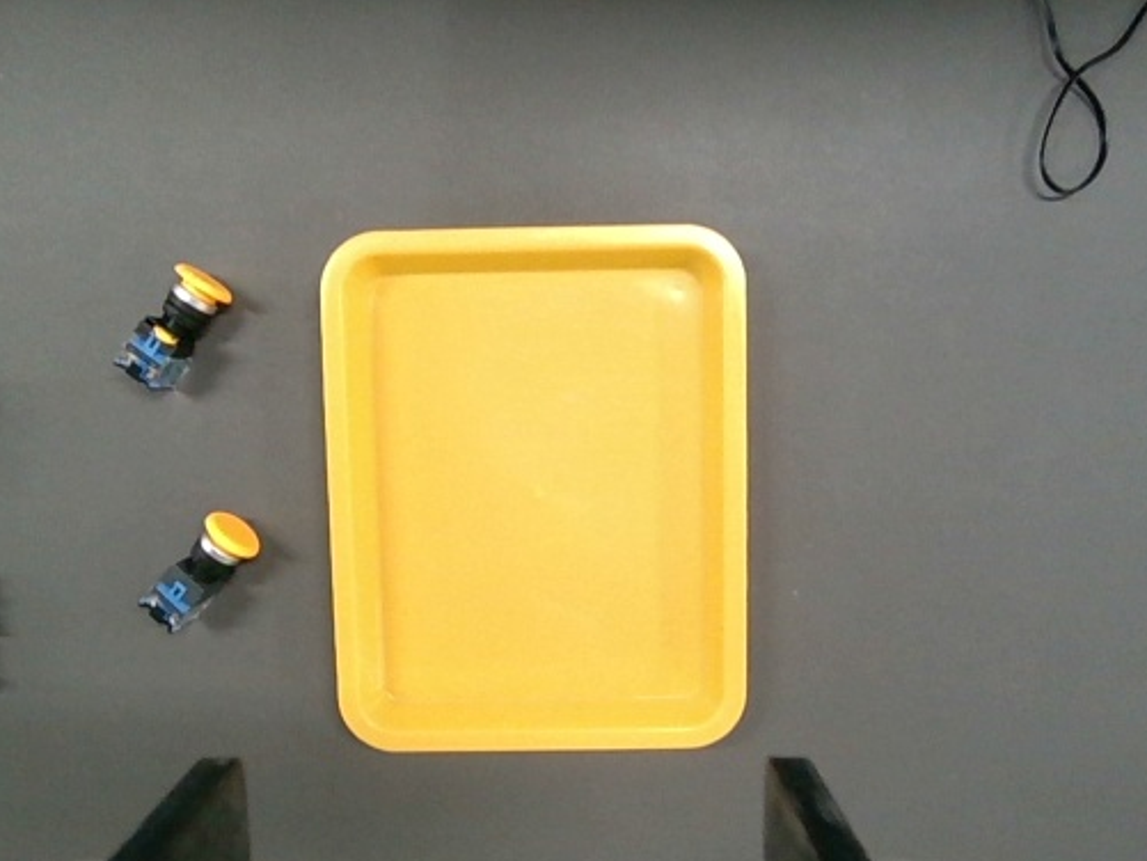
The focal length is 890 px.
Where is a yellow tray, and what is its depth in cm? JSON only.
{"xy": [541, 488], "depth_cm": 59.0}
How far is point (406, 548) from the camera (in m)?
0.596
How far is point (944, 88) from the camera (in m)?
0.563
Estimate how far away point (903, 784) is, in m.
0.605
